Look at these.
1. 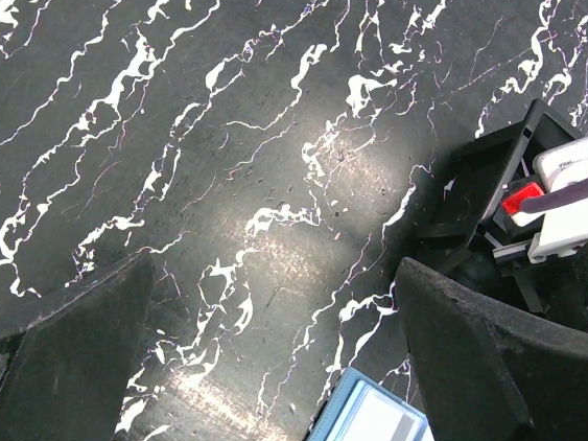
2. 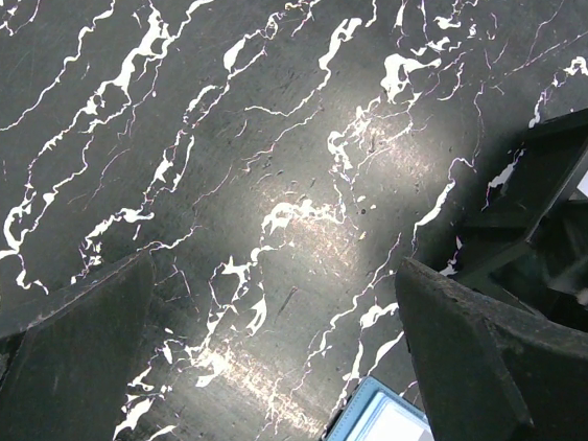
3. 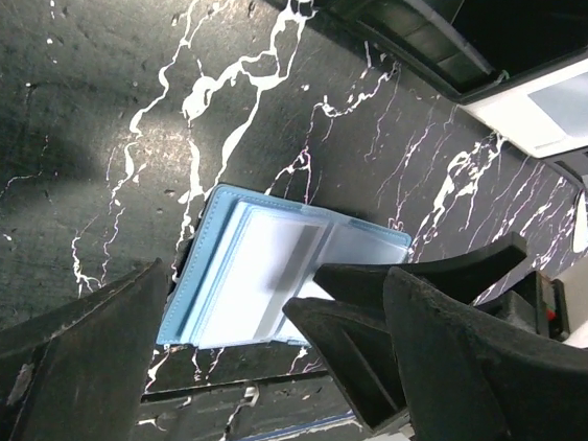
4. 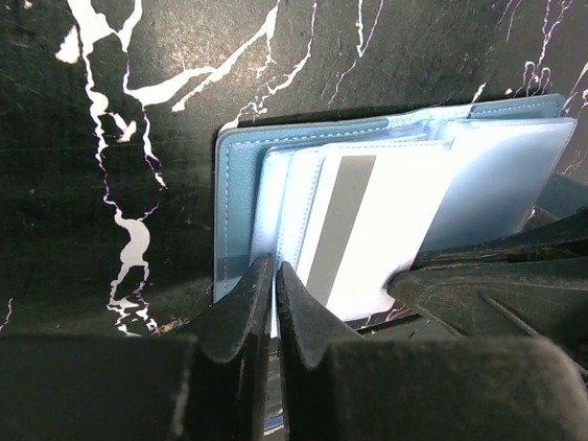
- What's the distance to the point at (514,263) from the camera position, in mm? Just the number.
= 171
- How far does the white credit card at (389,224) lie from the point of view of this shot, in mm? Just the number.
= 160
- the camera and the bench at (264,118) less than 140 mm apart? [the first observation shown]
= Nope
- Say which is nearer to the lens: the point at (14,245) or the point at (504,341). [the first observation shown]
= point at (504,341)
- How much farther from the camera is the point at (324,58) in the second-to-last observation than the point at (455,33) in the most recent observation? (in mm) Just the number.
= 70
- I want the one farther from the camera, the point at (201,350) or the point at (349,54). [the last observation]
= point at (349,54)
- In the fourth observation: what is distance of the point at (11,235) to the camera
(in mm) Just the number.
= 104
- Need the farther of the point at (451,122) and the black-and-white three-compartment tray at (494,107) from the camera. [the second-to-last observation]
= point at (451,122)
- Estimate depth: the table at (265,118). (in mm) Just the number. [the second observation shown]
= 307
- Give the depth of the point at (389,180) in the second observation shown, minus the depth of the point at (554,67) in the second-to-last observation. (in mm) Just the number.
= 125
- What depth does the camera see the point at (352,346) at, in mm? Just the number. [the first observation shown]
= 346
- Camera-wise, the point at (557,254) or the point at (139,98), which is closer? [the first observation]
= point at (557,254)
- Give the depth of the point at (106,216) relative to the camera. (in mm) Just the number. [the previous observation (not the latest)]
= 183
